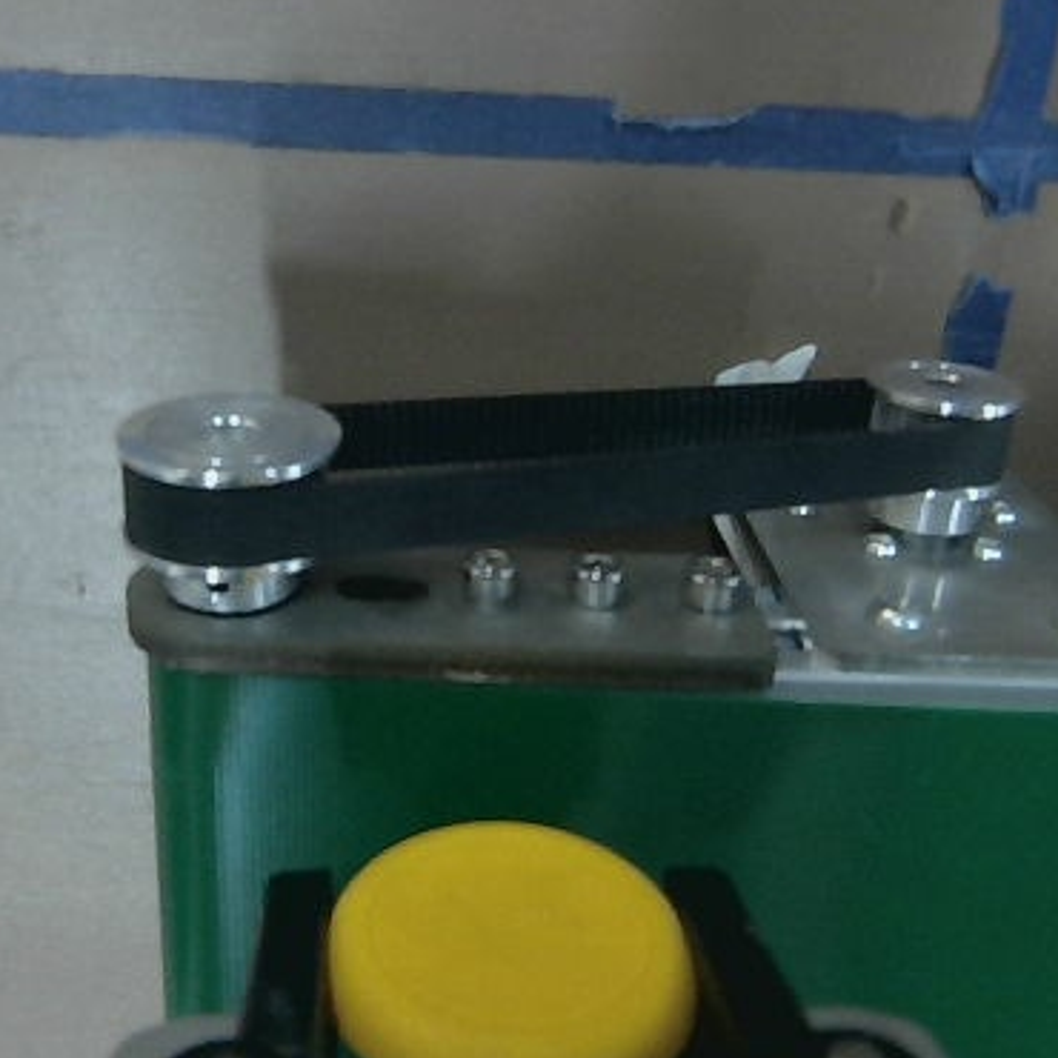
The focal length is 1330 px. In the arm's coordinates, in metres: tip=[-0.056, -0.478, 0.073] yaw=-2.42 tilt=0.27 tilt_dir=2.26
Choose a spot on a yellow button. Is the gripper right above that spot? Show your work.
Yellow button: pixel (513, 976)
Going straight down, the gripper lands at: (464, 607)
Offset right in the image ~ 0.001 m
Offset up in the image ~ 0.016 m (as if seen from straight overhead; perspective puts the point's pixel below the landing spot)
Image right, in the arm's axes = (cos(yaw), sin(yaw)) = (cos(-2.42), sin(-2.42)) = (-0.751, -0.661)
Image up, in the arm's axes = (-sin(yaw), cos(yaw)) = (0.661, -0.751)
Move = offset right * image right + offset up * image up = 0.001 * (-0.751, -0.661) + 0.016 * (0.661, -0.751) = (0.010, -0.013) m
New position = tip + move = (-0.056, -0.478) + (0.010, -0.013) = (-0.046, -0.491) m
Length of the move = sqrt(0.010**2 + (-0.013)**2) = 0.016 m
Lined up (within 0.02 m)? 0.016 < 0.02, so yes
